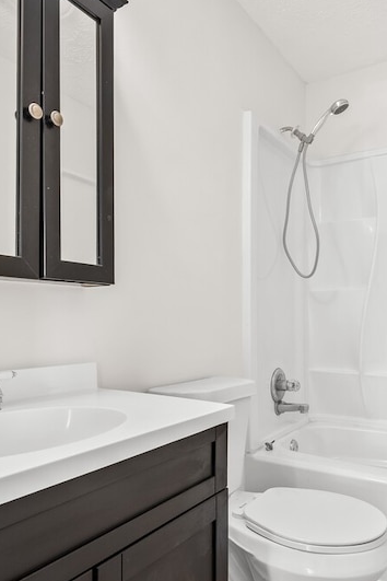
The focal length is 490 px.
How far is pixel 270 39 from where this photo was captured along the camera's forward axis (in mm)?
2431

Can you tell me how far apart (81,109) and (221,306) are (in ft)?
3.14

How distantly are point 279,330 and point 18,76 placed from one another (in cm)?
170

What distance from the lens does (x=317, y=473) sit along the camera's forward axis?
1.86 meters

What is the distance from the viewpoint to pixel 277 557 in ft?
4.28

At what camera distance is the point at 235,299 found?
6.80ft

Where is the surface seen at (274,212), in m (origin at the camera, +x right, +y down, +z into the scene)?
(0.41, -0.38, 2.44)

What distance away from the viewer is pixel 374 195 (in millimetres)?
2607

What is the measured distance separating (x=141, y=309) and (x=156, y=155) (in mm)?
512

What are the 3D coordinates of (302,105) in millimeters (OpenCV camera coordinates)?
(621, -1039, 2813)

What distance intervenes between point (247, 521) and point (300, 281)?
1.55 m

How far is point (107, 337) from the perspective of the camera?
56.2 inches

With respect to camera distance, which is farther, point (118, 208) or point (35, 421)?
point (118, 208)

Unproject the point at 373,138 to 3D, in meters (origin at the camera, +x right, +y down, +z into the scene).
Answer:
(0.97, -0.81, 2.63)

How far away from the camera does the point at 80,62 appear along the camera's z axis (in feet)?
4.17

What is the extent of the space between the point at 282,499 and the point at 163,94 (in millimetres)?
1400

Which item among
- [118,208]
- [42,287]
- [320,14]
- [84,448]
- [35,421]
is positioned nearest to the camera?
[84,448]

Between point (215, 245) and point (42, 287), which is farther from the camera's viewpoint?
point (215, 245)

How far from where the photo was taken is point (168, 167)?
1.71 meters

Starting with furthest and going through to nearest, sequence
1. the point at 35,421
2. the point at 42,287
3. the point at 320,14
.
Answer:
the point at 320,14 → the point at 42,287 → the point at 35,421

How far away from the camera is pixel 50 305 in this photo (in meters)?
1.27

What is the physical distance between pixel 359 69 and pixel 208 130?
4.17ft

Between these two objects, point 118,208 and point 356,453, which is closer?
point 118,208
